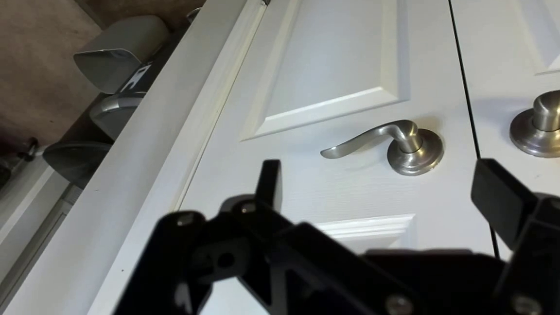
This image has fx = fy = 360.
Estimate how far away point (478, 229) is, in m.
0.339
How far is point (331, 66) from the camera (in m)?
0.642
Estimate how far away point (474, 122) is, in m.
0.421
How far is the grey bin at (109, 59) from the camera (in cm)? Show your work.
Real span ≈ 34.6 cm
Edge pixels: (88, 79), (151, 15)
Span in the image = √((151 - 88)² + (79 - 15)²) = 90 px
Depth = focal length × real span / span in the image = 360 × 34.6 / 90 = 138.4 cm
